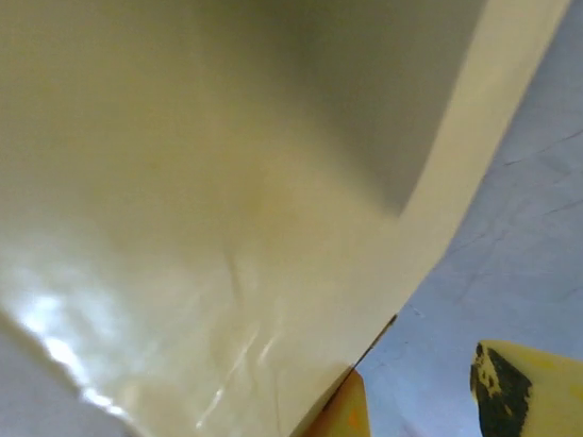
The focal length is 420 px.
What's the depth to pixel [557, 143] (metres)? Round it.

About 0.13 metres.

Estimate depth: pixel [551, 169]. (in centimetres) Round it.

14 centimetres or so.

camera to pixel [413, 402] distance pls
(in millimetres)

321 millimetres.

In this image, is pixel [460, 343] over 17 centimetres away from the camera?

Yep

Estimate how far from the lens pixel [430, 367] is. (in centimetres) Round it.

Roughly 27 centimetres from the viewpoint.

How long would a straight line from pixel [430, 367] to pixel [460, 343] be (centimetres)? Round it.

Roughly 5 centimetres.

